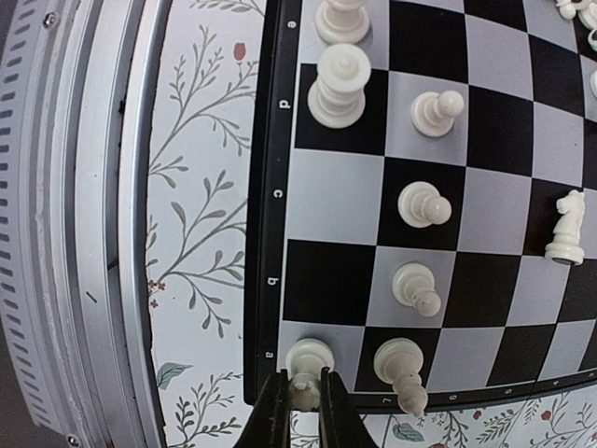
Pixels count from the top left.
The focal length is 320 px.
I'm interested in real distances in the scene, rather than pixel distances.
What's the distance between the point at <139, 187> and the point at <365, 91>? 10.3cm.
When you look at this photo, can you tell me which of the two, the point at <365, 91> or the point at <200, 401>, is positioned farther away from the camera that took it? The point at <200, 401>.
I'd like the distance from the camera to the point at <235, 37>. 11.9cm.
